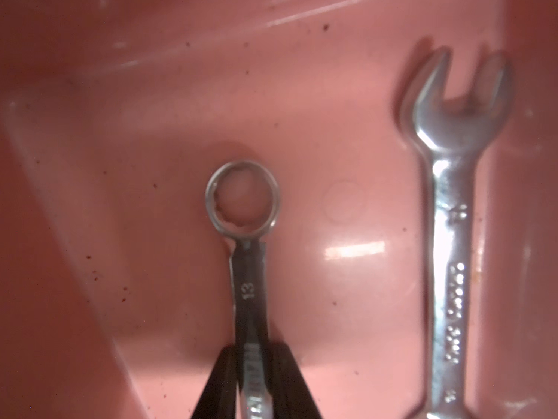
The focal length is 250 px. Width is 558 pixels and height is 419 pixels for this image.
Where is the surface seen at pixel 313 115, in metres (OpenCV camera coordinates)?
(0.009, -0.024, 0.069)

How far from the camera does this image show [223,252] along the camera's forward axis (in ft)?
0.260

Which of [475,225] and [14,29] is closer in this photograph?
[14,29]

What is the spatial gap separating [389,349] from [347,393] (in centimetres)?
2.5

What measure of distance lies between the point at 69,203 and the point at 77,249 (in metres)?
0.014

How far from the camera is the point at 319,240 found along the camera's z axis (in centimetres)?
8.1

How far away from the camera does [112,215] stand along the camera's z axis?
7.1 cm

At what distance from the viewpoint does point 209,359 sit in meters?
0.092

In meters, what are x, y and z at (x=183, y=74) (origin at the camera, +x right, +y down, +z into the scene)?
(-0.025, -0.033, 0.062)

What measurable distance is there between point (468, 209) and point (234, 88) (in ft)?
0.247

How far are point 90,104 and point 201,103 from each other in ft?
0.095

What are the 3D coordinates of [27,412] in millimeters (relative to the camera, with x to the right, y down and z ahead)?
(-66, 50, 60)

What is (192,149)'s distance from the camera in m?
0.068

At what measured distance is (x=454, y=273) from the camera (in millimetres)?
86

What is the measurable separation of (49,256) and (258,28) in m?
0.084

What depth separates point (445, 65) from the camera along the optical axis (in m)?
0.067

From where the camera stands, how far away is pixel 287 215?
0.077 metres

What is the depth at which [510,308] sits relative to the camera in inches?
3.43

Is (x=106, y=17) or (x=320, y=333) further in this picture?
(x=320, y=333)

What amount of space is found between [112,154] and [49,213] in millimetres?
27

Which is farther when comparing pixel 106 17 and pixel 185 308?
pixel 185 308
